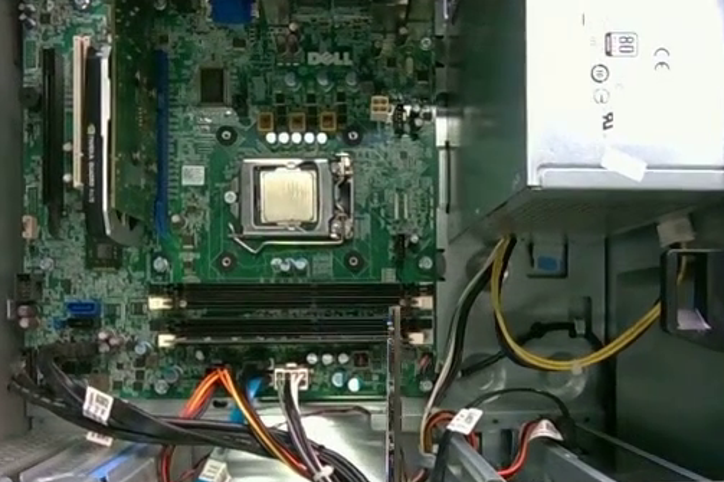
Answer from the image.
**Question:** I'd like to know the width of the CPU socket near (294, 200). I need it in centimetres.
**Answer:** It's about 6.6 cm across.

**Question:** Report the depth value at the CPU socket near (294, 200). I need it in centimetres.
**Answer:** It's roughly 33.3 cm from the lens.

